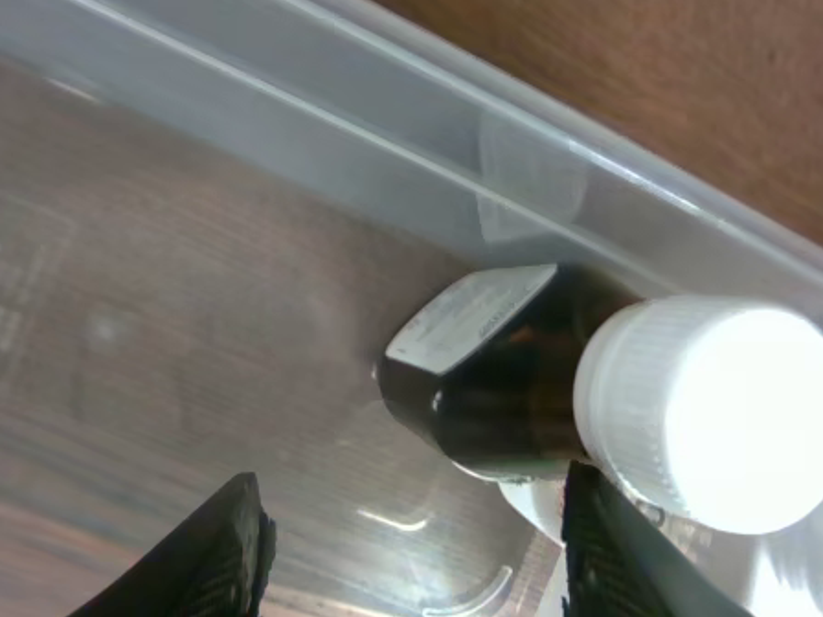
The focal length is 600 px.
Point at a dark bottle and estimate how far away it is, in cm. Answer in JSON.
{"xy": [476, 371], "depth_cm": 11.8}
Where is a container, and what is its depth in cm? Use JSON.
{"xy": [202, 85], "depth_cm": 16.9}
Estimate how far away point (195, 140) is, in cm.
16.8
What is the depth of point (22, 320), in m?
0.160
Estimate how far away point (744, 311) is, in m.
0.075
